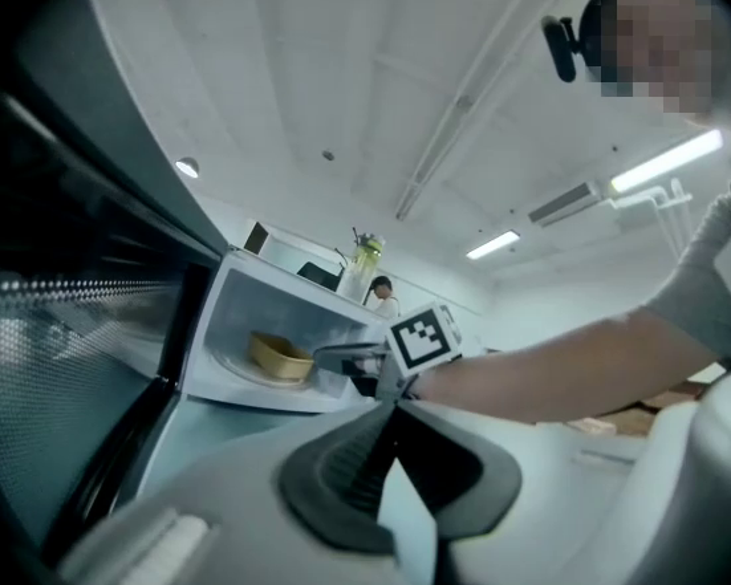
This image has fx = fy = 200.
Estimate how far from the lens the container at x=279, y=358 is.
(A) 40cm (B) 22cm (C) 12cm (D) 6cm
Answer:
(A) 40cm
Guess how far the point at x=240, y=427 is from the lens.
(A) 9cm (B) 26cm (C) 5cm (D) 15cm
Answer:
(B) 26cm
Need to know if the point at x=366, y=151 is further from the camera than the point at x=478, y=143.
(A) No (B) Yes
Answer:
(B) Yes
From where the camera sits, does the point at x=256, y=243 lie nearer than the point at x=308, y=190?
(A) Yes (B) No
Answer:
(B) No
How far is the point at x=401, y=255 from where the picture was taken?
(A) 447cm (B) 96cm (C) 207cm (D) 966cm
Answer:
(A) 447cm
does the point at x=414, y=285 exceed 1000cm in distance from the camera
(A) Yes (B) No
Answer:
(B) No
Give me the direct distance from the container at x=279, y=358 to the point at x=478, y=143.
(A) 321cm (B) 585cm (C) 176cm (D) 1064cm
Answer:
(A) 321cm
